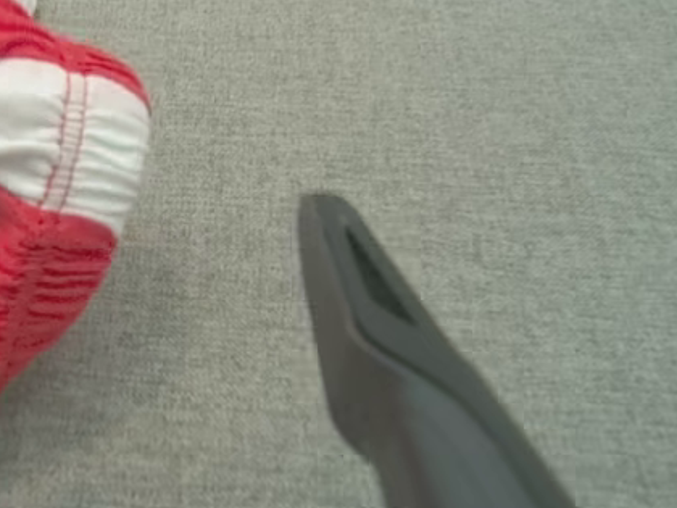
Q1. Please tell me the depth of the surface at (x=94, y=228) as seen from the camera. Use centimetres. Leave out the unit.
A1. 12.3

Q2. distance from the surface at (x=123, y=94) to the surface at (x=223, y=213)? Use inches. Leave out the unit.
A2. 2.5

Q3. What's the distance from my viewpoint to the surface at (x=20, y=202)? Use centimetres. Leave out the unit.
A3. 11.4

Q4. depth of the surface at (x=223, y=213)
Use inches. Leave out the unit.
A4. 7.3

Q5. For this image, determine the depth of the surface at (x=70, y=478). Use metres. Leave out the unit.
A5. 0.145

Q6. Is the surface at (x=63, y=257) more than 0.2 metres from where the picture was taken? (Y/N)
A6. N

